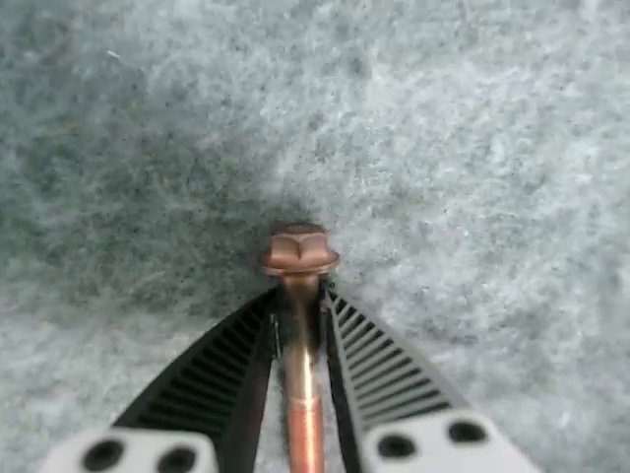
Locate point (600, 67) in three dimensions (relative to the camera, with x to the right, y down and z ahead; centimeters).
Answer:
(7.8, -4.6, 12.0)

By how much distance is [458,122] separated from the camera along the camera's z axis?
0.120m

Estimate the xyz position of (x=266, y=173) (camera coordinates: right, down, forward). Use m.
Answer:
(-0.013, -0.017, 0.119)

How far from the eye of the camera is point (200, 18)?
11.4cm

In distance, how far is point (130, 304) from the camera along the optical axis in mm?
122

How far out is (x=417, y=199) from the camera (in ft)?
0.400

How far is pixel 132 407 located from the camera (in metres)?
0.084

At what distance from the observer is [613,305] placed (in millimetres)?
128

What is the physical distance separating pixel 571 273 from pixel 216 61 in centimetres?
11.4

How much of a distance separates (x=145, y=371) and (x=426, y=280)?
0.083 meters

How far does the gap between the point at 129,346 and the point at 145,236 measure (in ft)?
0.102

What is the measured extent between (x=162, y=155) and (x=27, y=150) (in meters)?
0.035

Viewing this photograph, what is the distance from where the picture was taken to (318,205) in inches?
4.76

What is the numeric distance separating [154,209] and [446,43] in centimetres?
8.9

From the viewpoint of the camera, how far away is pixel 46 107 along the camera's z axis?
115 mm

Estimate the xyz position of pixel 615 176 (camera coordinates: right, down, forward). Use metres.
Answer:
(0.084, -0.017, 0.124)

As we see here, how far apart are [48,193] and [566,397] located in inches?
6.16

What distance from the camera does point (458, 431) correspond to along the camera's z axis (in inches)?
2.92
